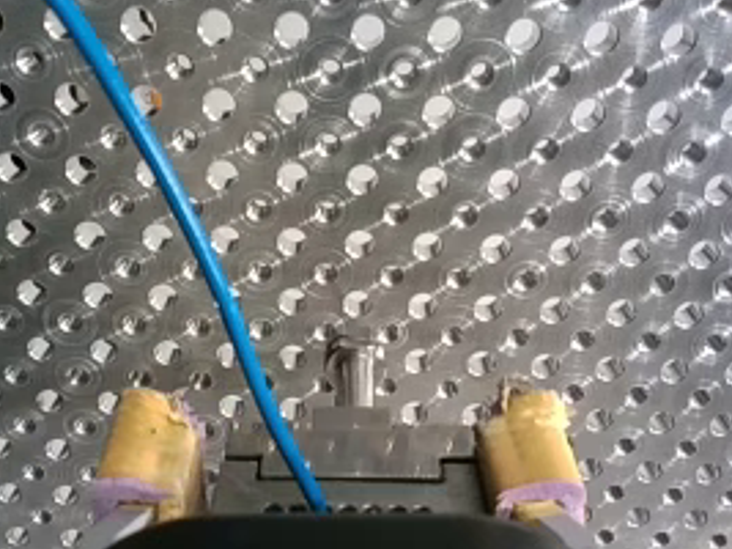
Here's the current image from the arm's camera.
* **range to pixel x=508, y=317:** 25.4 centimetres.
* **viewer distance to pixel x=143, y=275:** 24.7 centimetres.
* **depth of pixel x=651, y=242:** 24.4 centimetres.
* **real distance pixel x=324, y=152 to pixel x=533, y=273:** 7.2 centimetres.
* **distance camera to pixel x=571, y=358:** 26.1 centimetres.
* **pixel x=533, y=273 distance from lens:** 24.8 centimetres.
* **pixel x=324, y=152 camera depth:** 23.1 centimetres.
